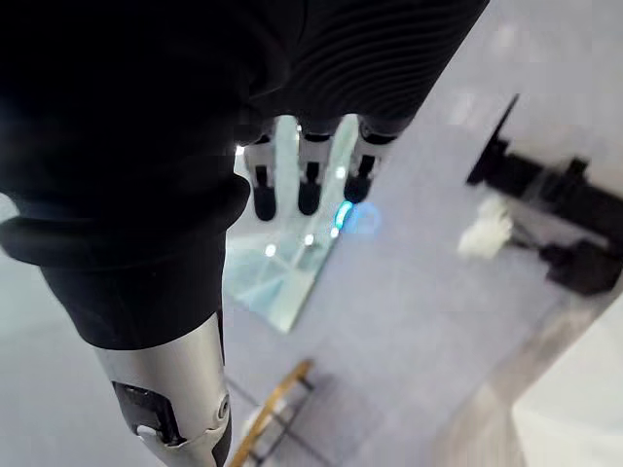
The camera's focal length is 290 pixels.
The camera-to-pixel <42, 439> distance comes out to 841 millimeters.
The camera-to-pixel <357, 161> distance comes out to 129 millimeters.
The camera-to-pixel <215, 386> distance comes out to 80 millimeters.
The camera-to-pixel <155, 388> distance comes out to 70 millimeters.
